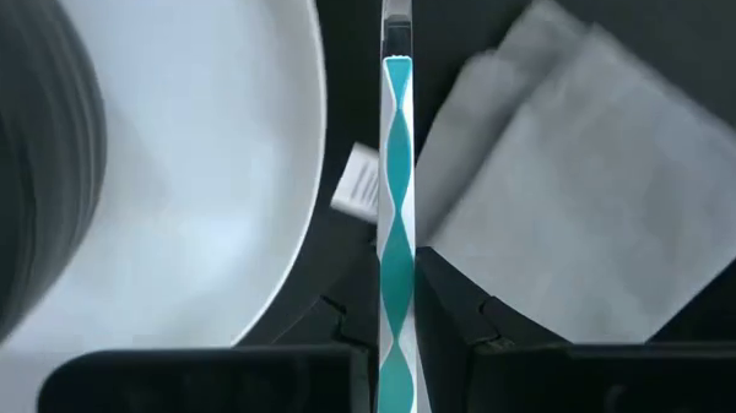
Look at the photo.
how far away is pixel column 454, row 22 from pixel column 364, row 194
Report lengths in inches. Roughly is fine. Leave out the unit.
3
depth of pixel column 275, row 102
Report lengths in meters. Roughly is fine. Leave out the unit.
0.14
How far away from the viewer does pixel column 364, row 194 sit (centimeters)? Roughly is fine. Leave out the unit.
17
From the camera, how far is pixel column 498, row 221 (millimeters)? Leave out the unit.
163
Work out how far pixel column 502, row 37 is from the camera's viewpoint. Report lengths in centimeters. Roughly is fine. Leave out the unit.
15
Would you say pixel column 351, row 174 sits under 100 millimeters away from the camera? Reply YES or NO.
NO
